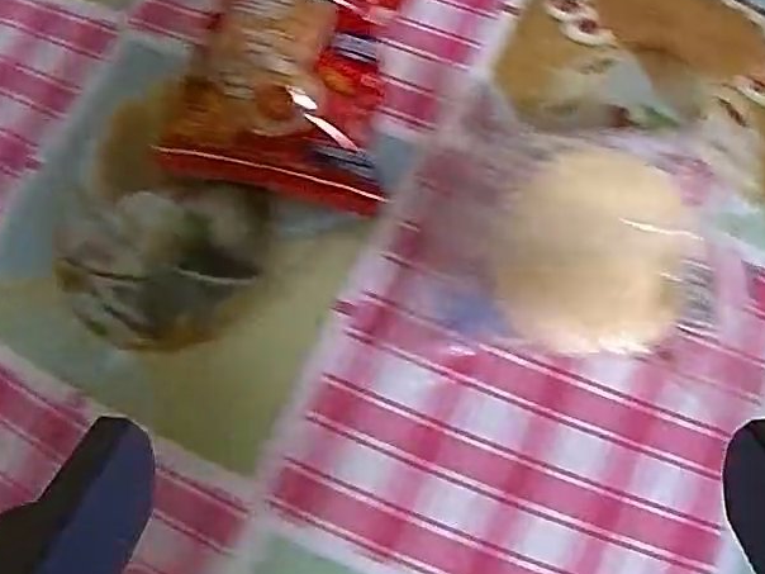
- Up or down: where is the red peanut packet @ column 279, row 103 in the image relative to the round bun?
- up
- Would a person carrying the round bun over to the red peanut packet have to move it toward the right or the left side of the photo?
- left
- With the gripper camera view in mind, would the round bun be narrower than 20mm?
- no
